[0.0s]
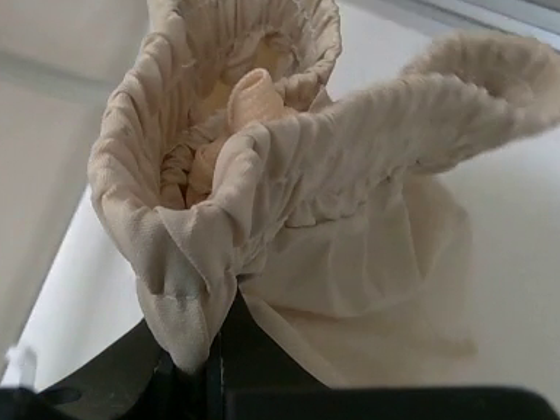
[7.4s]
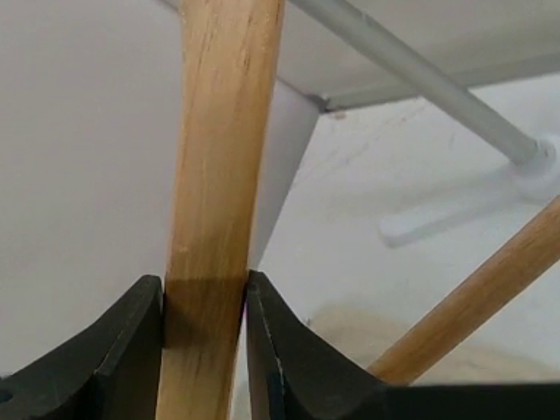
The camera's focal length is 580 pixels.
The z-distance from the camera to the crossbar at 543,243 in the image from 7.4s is 13.5 cm.
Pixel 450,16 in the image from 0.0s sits 43.0 cm from the camera.
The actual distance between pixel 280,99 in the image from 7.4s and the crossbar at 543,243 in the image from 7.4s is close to 83.6 cm.
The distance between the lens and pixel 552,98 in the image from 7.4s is 57.4 cm.
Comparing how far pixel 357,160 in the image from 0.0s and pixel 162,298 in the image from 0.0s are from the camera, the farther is pixel 357,160 in the image from 0.0s.
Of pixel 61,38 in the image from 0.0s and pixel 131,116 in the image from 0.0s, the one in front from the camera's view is pixel 131,116 in the image from 0.0s.
